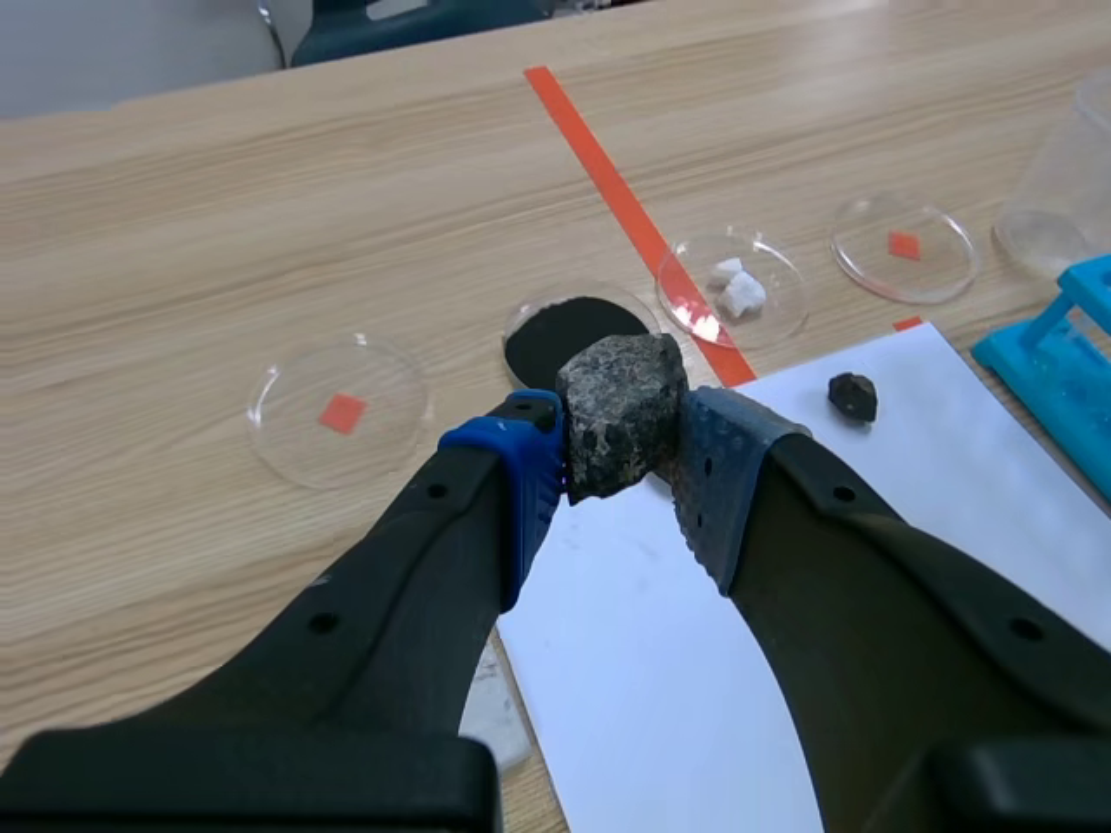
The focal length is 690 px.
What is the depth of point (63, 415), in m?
0.351
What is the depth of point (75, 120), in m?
0.482
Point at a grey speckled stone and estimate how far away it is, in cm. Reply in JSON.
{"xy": [622, 389], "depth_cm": 13.9}
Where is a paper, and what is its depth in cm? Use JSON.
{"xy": [657, 710], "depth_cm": 28.4}
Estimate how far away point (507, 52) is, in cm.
54.3
